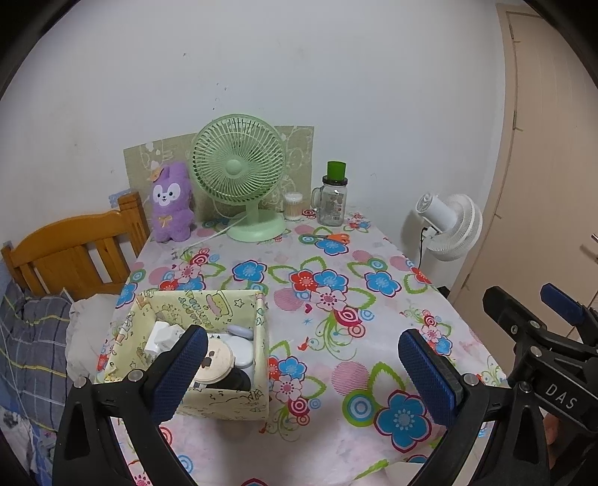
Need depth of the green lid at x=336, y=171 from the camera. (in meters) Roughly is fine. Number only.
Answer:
0.58
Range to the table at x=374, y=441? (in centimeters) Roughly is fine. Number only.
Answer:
22
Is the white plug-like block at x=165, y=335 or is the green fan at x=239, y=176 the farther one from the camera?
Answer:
green fan
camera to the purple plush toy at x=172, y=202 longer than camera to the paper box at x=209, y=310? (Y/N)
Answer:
Y
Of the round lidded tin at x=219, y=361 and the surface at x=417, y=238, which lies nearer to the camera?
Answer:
round lidded tin at x=219, y=361
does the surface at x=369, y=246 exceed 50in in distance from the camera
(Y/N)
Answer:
N
